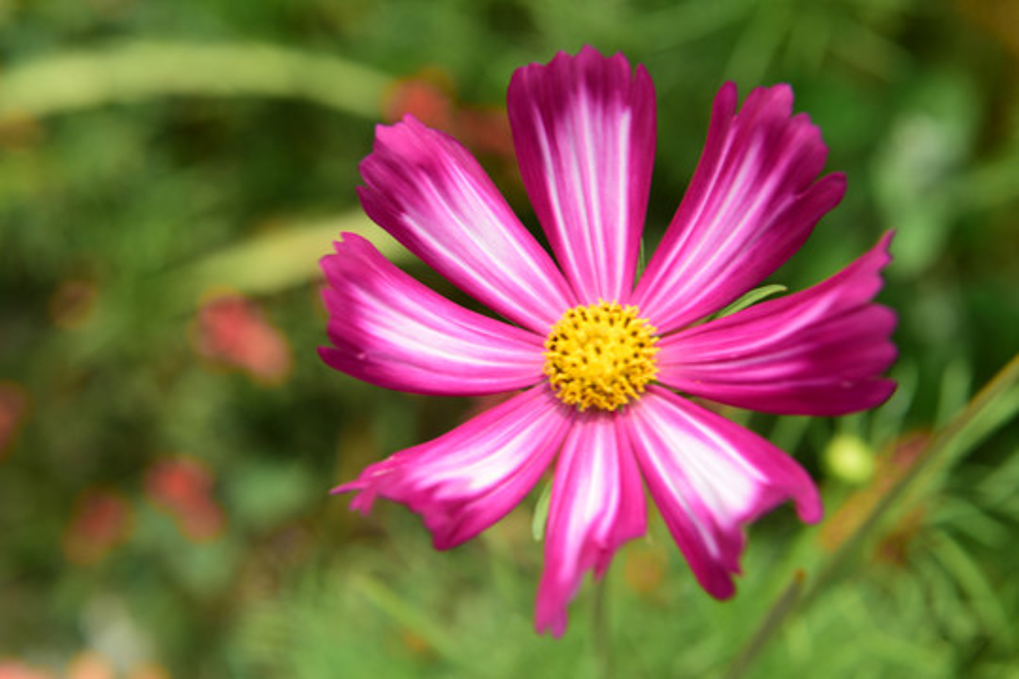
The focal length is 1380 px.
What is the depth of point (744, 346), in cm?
16.7
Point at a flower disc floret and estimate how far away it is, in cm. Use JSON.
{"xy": [601, 355], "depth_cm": 17.4}
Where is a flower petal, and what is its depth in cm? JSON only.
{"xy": [587, 163], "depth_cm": 17.8}
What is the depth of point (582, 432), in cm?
17.5
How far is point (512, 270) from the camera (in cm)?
18.1
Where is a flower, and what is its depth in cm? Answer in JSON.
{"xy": [602, 325], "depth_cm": 18.1}
